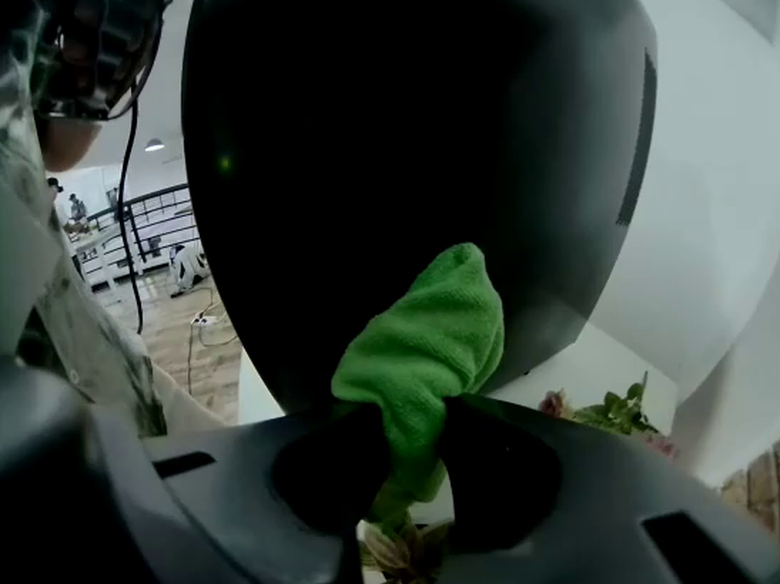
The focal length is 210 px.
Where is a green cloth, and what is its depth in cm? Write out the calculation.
Position in the image: (434, 346)
Endpoints: (348, 348), (451, 397)
Size in the image = √((451 − 348)² + (397 − 348)²) = 114 px
Actual size ≈ 5.0 cm
Distance from the camera = focal length × actual size ÷ size in the image = 210 × 5.0 ÷ 114 = 9.2 cm
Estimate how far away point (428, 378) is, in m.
0.084
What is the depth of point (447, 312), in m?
0.090
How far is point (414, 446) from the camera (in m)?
0.082
